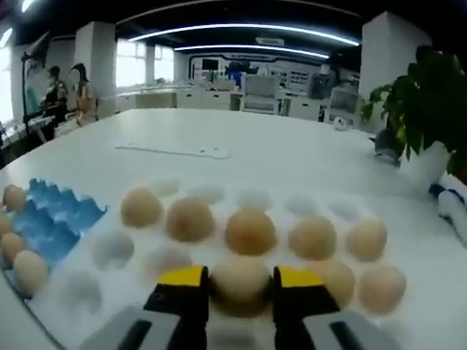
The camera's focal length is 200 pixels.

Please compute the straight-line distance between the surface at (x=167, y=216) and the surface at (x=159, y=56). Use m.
Approximately 6.657 m.
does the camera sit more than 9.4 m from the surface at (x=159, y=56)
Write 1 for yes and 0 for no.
0
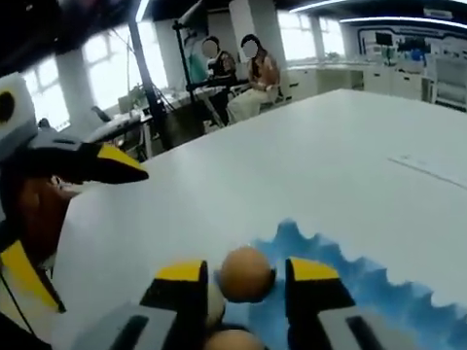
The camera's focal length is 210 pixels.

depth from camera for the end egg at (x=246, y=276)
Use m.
About 0.133 m.
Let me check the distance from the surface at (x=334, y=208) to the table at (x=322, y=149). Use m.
Looks like 0.172 m.
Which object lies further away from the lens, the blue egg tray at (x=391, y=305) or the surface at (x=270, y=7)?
My answer is the surface at (x=270, y=7).
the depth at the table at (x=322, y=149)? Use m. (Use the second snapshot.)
The table at (x=322, y=149) sits about 0.363 m away.
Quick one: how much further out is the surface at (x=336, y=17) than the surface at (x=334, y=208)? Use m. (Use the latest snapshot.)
Around 4.009 m deeper.
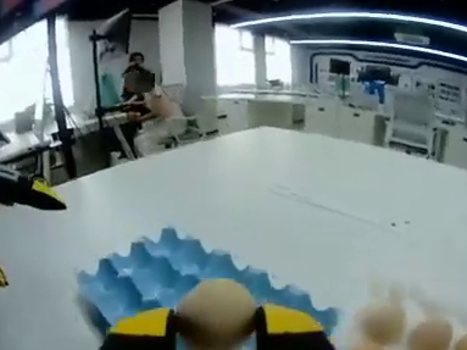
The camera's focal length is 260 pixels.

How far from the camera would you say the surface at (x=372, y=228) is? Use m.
Looks like 0.361 m.
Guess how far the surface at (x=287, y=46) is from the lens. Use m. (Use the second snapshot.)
The camera is 4.355 m from the surface at (x=287, y=46).
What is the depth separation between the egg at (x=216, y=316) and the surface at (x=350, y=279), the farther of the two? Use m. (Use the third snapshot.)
It's 0.163 m deeper.
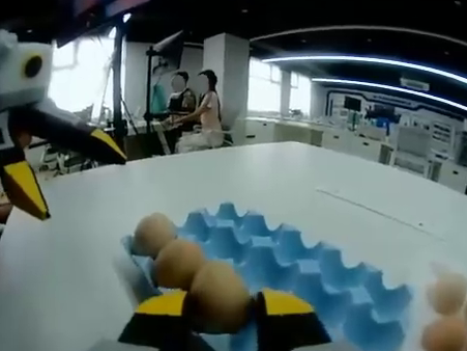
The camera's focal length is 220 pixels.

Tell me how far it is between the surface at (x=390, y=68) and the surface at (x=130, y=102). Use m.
Estimated: 6.418 m.
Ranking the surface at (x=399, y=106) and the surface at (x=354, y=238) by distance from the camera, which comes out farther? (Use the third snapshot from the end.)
The farther one is the surface at (x=399, y=106).
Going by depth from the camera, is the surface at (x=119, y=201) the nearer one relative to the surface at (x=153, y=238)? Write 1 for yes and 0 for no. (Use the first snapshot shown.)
0
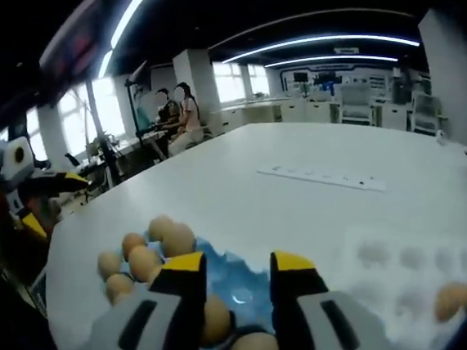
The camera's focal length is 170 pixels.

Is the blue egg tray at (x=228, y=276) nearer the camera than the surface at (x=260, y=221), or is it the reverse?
Pretty sure it's the blue egg tray at (x=228, y=276).
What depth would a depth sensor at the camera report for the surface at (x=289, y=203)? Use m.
0.273 m, roughly.
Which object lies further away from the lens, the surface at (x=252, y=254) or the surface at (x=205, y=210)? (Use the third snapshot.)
Probably the surface at (x=205, y=210).
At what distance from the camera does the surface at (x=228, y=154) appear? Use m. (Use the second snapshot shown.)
About 0.433 m from the camera.
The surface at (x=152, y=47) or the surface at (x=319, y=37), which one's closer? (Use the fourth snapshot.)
The surface at (x=152, y=47) is nearer the lens.
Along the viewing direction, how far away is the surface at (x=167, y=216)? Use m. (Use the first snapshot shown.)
The depth is 0.157 m.
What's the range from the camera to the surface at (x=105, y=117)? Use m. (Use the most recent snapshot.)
3.206 m or so.
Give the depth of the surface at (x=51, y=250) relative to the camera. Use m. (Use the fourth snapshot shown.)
About 0.182 m from the camera.
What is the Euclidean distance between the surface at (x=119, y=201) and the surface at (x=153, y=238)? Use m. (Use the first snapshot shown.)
Roughly 0.071 m in a straight line.
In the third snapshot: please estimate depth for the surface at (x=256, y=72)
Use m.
The camera is 5.724 m from the surface at (x=256, y=72).
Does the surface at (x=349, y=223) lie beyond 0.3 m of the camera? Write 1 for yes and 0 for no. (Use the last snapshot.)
0
